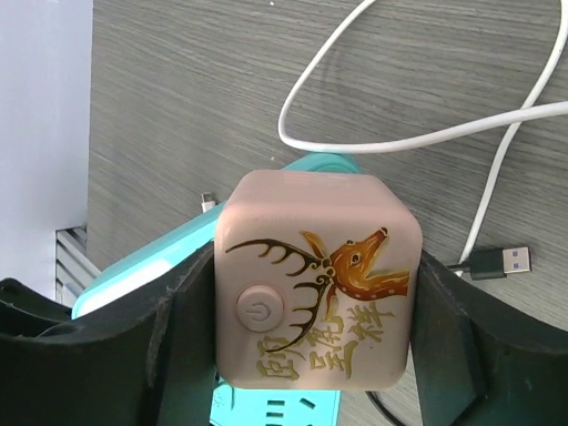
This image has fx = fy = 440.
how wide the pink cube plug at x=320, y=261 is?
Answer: 0.054 m
